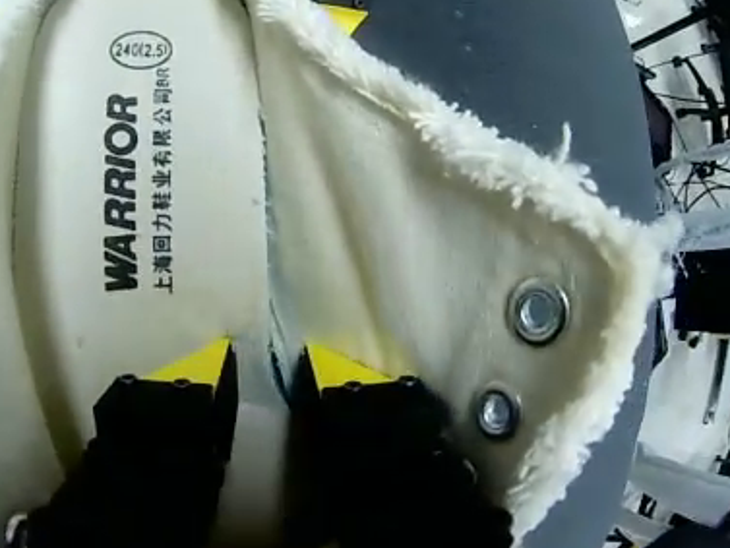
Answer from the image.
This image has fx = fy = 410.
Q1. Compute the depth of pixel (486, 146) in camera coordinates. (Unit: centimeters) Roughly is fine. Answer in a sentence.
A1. Pixel (486, 146) sits 7 centimeters from the camera.

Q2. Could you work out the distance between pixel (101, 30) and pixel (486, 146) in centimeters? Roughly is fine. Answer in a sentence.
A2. The segment joining pixel (101, 30) and pixel (486, 146) has a length of 10 centimeters.

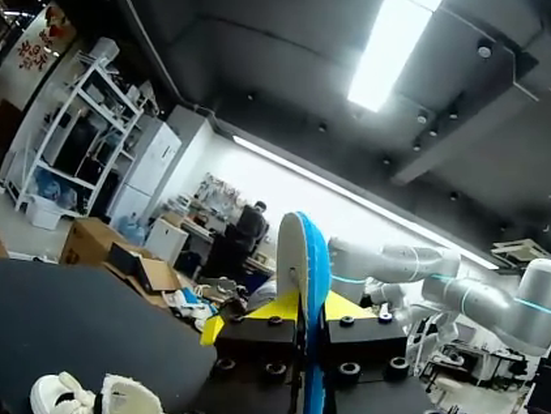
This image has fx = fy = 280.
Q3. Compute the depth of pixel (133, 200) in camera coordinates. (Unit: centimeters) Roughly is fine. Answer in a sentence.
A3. Pixel (133, 200) sits 392 centimeters from the camera.

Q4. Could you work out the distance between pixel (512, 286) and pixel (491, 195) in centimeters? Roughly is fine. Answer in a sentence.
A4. The segment joining pixel (512, 286) and pixel (491, 195) has a length of 258 centimeters.

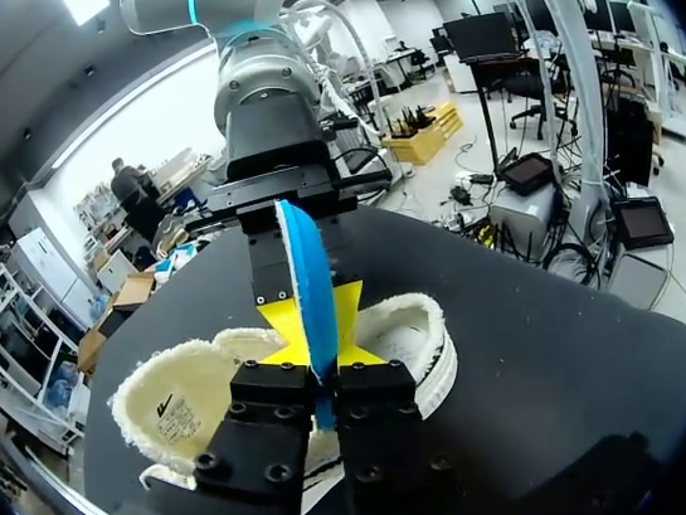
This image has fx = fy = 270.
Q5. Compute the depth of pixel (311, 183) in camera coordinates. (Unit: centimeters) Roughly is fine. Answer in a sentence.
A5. Pixel (311, 183) sits 15 centimeters from the camera.

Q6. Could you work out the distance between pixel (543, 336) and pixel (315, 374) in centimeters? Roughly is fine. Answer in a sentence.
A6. The segment joining pixel (543, 336) and pixel (315, 374) has a length of 16 centimeters.

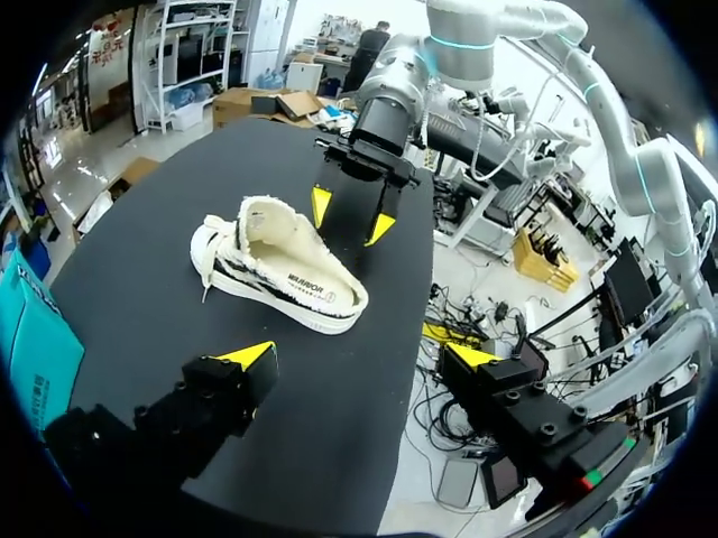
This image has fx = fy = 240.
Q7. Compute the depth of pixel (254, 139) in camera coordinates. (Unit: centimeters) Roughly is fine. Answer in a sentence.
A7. Pixel (254, 139) sits 55 centimeters from the camera.

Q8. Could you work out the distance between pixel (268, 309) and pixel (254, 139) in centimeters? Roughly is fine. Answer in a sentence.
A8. The segment joining pixel (268, 309) and pixel (254, 139) has a length of 51 centimeters.

